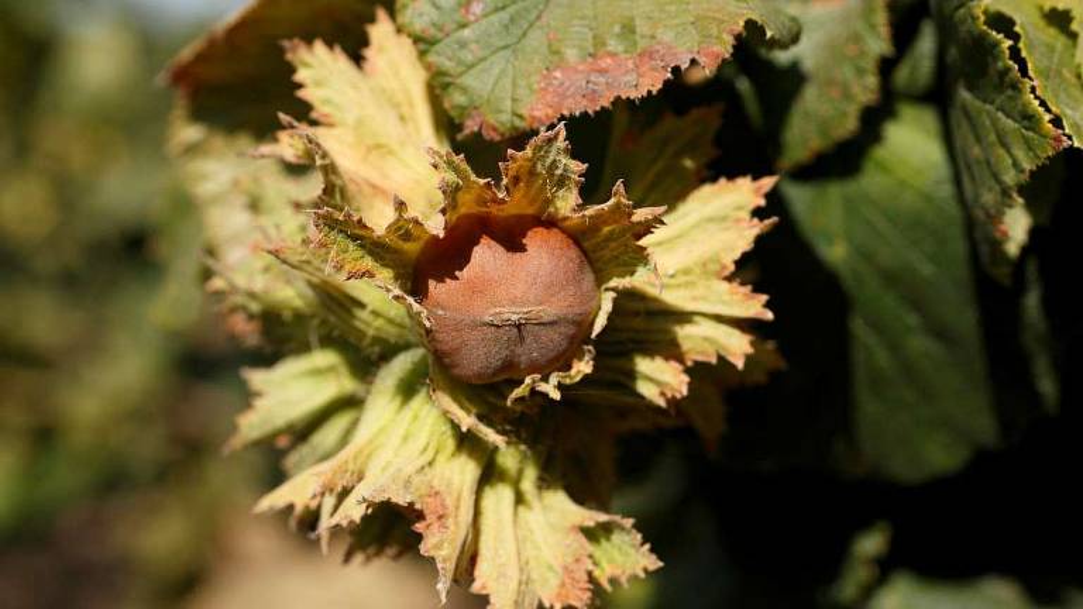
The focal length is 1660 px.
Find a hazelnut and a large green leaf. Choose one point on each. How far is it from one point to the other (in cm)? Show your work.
Hazelnut: pixel (505, 296), depth ≈ 15.8 cm
Large green leaf: pixel (904, 300), depth ≈ 20.5 cm
Offset across the image ≈ 4.8 cm
Depth offset = 20.5 − 15.8 = 4.7 cm
Distance = √(offset across the image² + depth offset²) = √(4.8² + 4.7²) = 6.7 cm
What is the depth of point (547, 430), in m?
0.172
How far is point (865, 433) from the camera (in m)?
0.212
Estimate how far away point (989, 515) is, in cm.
23.3
